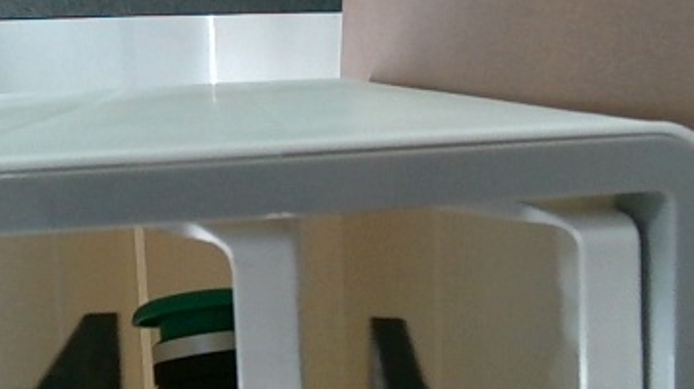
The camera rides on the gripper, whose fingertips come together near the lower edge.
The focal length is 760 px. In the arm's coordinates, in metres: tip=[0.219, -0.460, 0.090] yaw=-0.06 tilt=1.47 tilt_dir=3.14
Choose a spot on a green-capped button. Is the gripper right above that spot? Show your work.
Green-capped button: pixel (186, 313)
Spot straight below the gripper: (541, 359)
Error right in the image ≈ -0.058 m
Error up in the image ≈ -0.011 m, after correcting for the viewing angle (in raw pixels, the point is above the landing spot)
Image right, in the arm's axes = (cos(yaw), sin(yaw)) = (cos(-0.06), sin(-0.06)) = (0.998, -0.060)
Image up, in the arm's axes = (-sin(yaw), cos(yaw)) = (0.060, 0.998)
Move = error right · image right + error up · image up = -0.058 · (0.998, -0.060) + (-0.011) · (0.060, 0.998) = (-0.059, -0.007) m
New position = tip + move = (0.219, -0.460) + (-0.059, -0.007) = (0.160, -0.467) m
Distance to move = √((-0.059)² + (-0.007)²) = 0.059 m
Lined up (within 0.02 m)? 0.059 ≥ 0.02, so no
